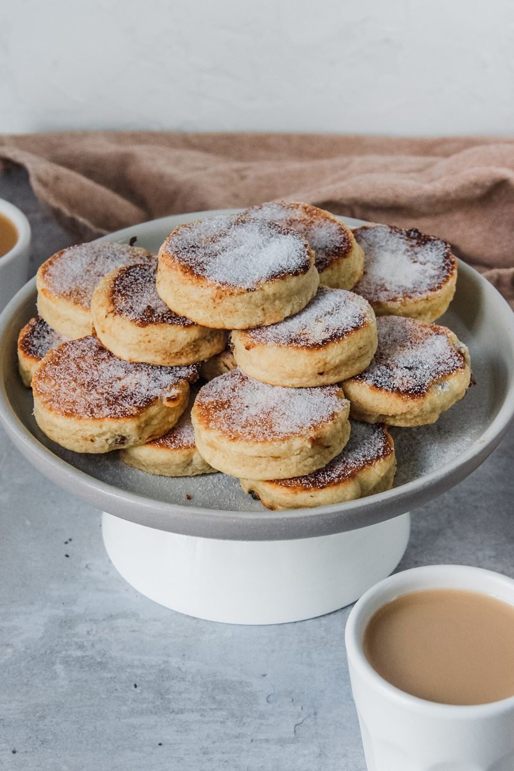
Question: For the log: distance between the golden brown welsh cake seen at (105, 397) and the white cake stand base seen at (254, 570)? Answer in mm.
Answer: The distance is about 108 mm.

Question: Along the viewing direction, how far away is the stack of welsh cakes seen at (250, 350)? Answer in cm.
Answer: That's 57.4 cm.

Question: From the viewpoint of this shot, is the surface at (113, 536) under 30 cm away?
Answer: no

